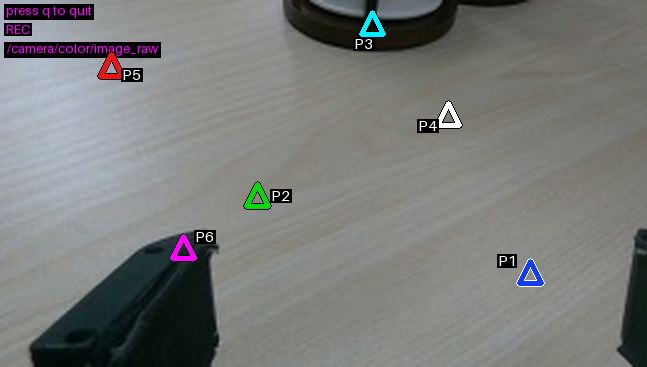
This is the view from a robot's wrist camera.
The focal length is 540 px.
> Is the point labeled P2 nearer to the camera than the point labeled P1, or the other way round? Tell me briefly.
Going with the point labeled P1.
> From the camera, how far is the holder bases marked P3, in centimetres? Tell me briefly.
28.8cm or so.
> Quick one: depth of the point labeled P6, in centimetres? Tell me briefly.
8.9cm, roughly.
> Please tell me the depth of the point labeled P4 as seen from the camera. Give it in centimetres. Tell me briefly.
Around 25.5cm.
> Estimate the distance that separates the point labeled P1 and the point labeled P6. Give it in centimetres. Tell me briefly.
Around 13.6cm.
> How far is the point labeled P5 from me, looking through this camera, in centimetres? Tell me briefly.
It's roughly 28.6cm from the lens.
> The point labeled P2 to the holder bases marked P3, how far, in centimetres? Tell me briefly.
12.8cm or so.
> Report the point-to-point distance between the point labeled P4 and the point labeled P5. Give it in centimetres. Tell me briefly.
Approximately 17.1cm.
